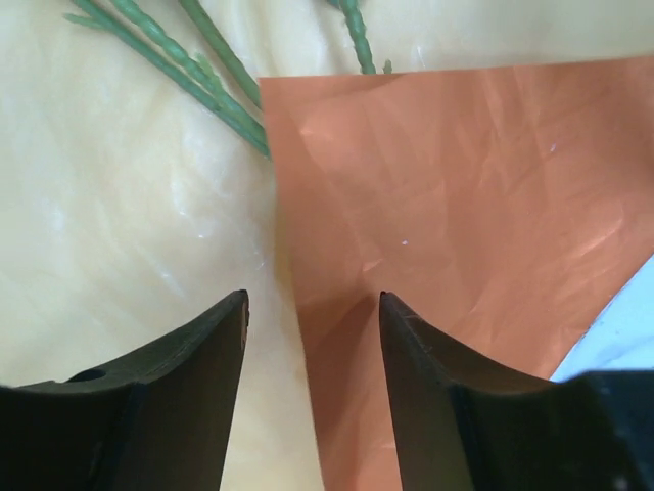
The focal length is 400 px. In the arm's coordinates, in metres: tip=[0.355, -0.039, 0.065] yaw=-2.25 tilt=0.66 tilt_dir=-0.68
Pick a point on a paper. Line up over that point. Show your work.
Paper: at (484, 194)
Going straight down, the gripper lands at: (316, 272)
Offset right in the picture ≈ 0.079 m
Offset up in the picture ≈ 0.036 m
Picture right, in the arm's axes = (cos(yaw), sin(yaw)) = (cos(-2.25), sin(-2.25)) = (-0.628, -0.778)
Picture up, in the arm's axes = (-sin(yaw), cos(yaw)) = (0.778, -0.628)
Move = offset right × picture right + offset up × picture up = 0.079 × (-0.628, -0.778) + 0.036 × (0.778, -0.628) = (-0.022, -0.084) m
Target = tip + move = (0.355, -0.039) + (-0.022, -0.084) = (0.333, -0.123) m
Length of the move = √((-0.022)² + (-0.084)²) = 0.087 m
Lined up to begin with (within 0.02 m)? 0.087 ≥ 0.02, so no
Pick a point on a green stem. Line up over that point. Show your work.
Green stem: at (202, 23)
Going straight down, the gripper lands at: (316, 272)
Offset right in the picture ≈ -0.045 m
Offset up in the picture ≈ 0.108 m
Picture right, in the arm's axes = (cos(yaw), sin(yaw)) = (cos(-2.25), sin(-2.25)) = (-0.628, -0.778)
Picture up, in the arm's axes = (-sin(yaw), cos(yaw)) = (0.778, -0.628)
Move = offset right × picture right + offset up × picture up = -0.045 × (-0.628, -0.778) + 0.108 × (0.778, -0.628) = (0.112, -0.033) m
Target = tip + move = (0.355, -0.039) + (0.112, -0.033) = (0.467, -0.072) m
Length of the move = √(0.112² + (-0.033)²) = 0.117 m
Lined up to begin with (within 0.02 m)? 0.117 ≥ 0.02, so no
